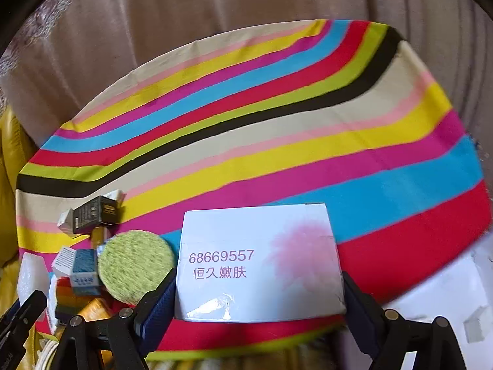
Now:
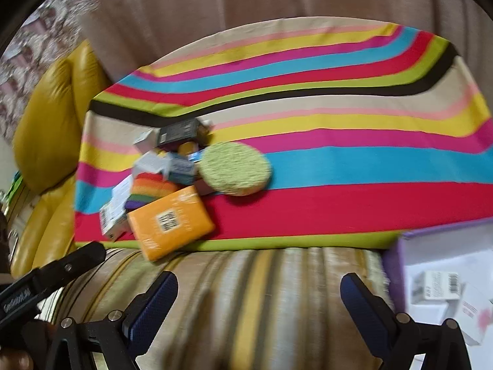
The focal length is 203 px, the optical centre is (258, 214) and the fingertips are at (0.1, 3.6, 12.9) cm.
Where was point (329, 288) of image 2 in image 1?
out of view
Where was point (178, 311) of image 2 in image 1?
out of view
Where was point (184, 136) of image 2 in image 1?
[93, 222]
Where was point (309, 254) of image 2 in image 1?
out of view
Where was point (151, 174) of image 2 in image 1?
[67, 279]
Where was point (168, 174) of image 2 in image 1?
[74, 289]
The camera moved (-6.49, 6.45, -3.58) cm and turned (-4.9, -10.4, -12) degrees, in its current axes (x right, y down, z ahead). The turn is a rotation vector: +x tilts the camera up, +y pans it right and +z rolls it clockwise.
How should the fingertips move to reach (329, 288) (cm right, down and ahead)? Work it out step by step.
In image 1: out of view, so can't triangulate
Depth ~ 12.5 cm
Right of the camera ~ 4.8 cm
Down from the camera ~ 5.0 cm
Offset = (right, down, depth) - fingertips = (4.8, 5.0, 12.5) - (0.1, 3.6, 12.9) = (4.7, 1.4, -0.4) cm
Between the fingers? maybe
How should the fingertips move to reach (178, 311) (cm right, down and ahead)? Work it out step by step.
In image 1: out of view, so can't triangulate
Depth ~ 12.4 cm
Right of the camera ~ -5.7 cm
Down from the camera ~ 6.8 cm
Offset = (right, down, depth) - fingertips = (-5.7, 6.8, 12.4) - (0.1, 3.6, 12.9) = (-5.8, 3.2, -0.5) cm
Between the fingers? no
